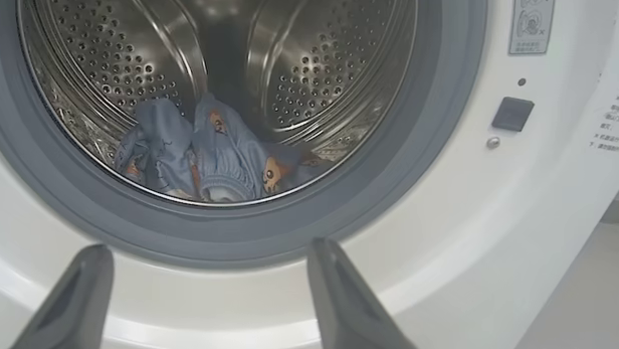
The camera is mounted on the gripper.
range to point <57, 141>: 0.324 meters
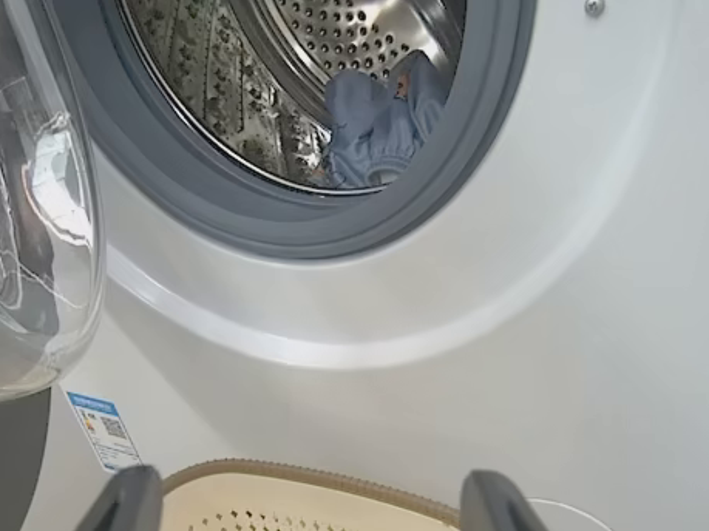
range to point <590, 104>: 0.368 meters
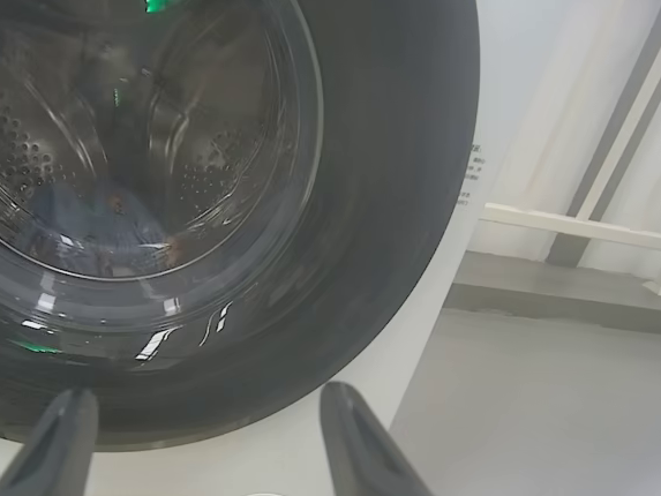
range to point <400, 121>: 0.363 meters
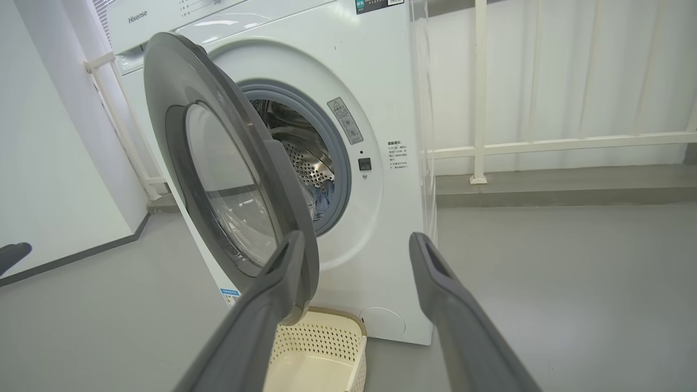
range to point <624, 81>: 0.889 meters
